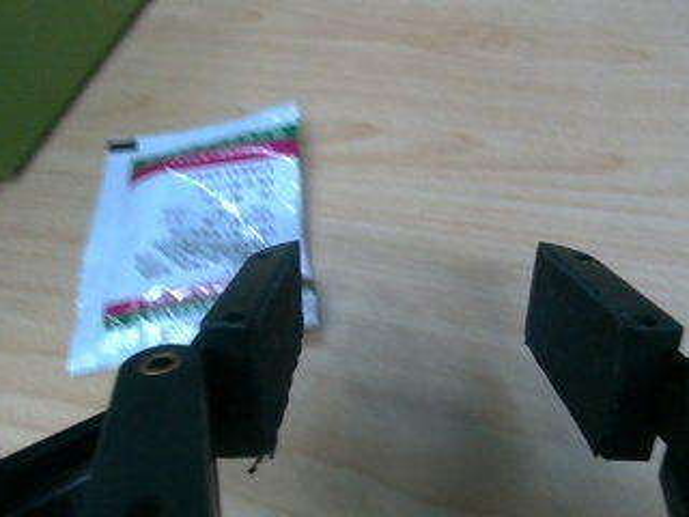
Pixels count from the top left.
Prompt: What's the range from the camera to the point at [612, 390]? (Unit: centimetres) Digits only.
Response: 6.9

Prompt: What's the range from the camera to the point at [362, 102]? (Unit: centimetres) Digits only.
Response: 17.7

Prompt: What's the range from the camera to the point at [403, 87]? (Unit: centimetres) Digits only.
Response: 17.9

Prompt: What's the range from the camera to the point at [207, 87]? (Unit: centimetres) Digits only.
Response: 19.1

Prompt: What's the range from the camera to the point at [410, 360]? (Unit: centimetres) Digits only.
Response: 12.5

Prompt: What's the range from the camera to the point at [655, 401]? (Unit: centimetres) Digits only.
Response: 6.8

